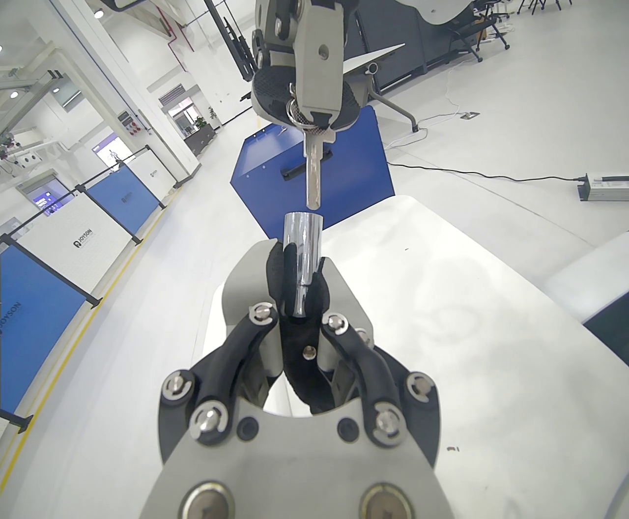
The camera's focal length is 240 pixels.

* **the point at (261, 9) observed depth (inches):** 5
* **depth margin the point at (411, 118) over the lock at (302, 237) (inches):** 79
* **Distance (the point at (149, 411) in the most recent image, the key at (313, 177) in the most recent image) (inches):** 66
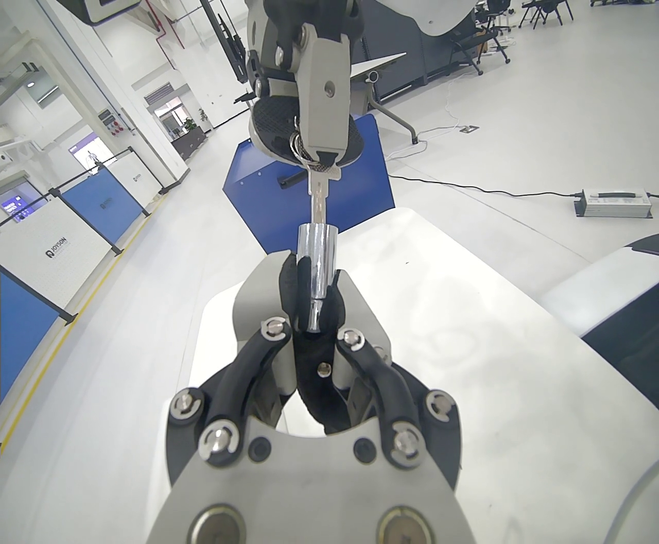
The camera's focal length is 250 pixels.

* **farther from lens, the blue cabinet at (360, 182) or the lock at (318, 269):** blue cabinet
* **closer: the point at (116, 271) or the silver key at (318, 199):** silver key at (318, 199)
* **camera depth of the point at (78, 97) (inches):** 147
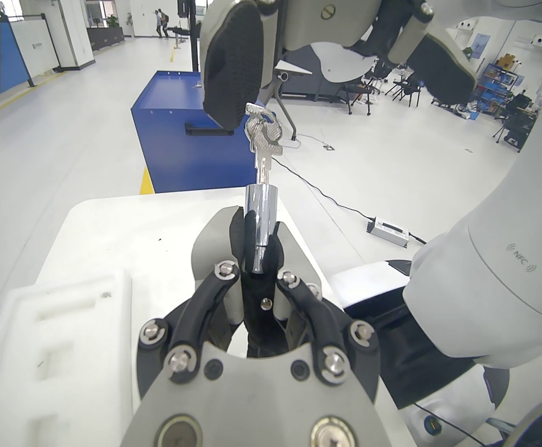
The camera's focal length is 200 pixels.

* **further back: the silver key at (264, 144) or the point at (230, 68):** silver key at (264, 144)
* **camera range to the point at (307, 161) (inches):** 87
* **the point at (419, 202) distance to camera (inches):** 75
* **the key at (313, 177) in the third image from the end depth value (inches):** 5
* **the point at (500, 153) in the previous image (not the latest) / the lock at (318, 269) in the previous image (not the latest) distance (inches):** 88
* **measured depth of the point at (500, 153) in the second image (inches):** 66
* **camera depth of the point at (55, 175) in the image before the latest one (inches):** 160
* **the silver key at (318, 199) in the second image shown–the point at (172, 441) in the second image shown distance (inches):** 4
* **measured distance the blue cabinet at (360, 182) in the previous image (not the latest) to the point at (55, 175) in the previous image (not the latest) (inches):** 240
